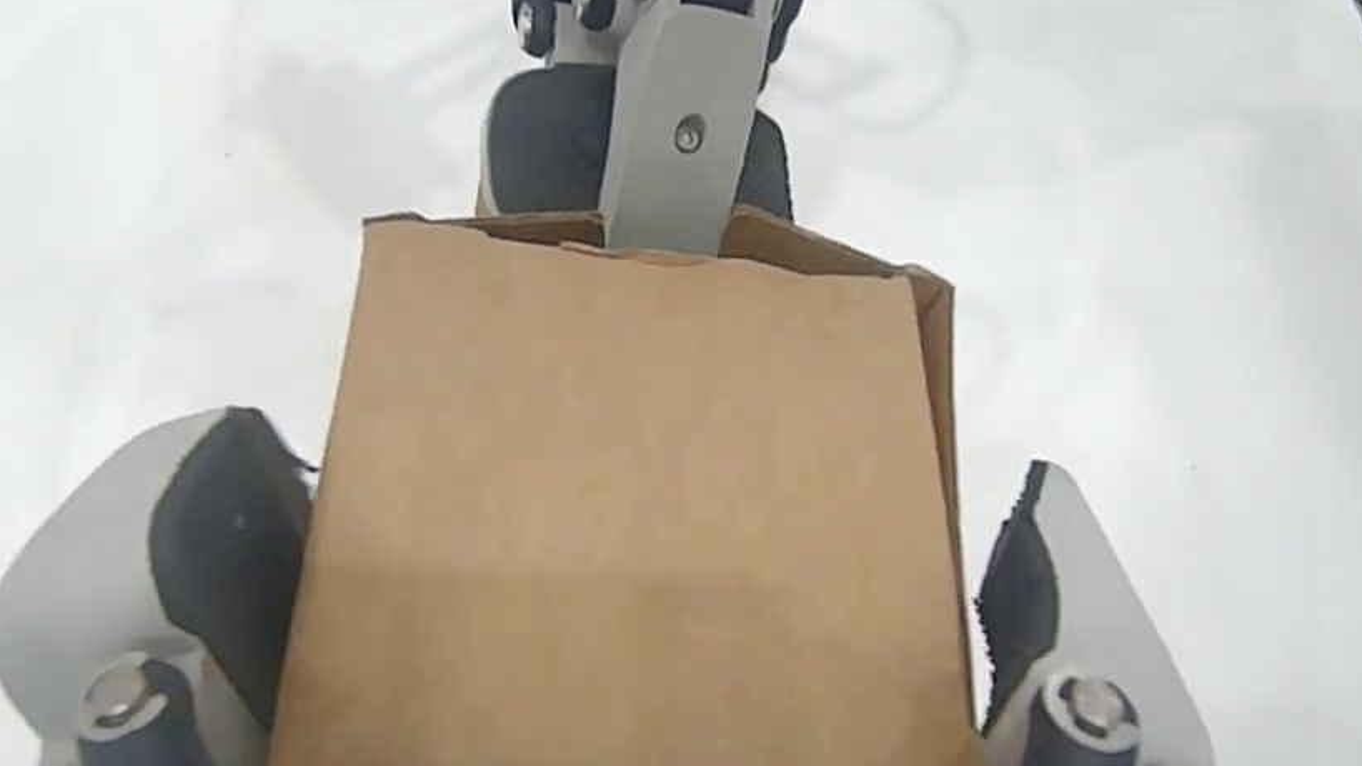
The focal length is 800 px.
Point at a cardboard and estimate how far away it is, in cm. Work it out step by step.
Position in the image: (635, 568)
Endpoints: (314, 521), (958, 531)
Apparent span = sqrt((958 - 314)^2 + (531 - 521)^2) = 644 px
Actual span: about 8.0 cm
Depth = focal length * actual span / apparent span = 800 * 8.0 / 644 = 9.9 cm
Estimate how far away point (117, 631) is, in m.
0.078
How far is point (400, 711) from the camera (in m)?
0.084
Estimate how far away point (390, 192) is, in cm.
21.4
